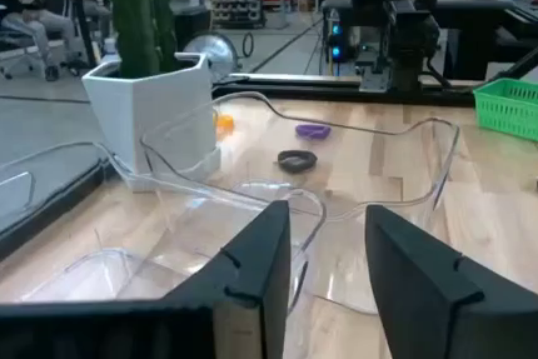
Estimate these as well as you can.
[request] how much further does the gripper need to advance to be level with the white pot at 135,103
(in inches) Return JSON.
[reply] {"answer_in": 12.8}
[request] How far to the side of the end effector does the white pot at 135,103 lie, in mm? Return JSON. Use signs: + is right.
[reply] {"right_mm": -183}
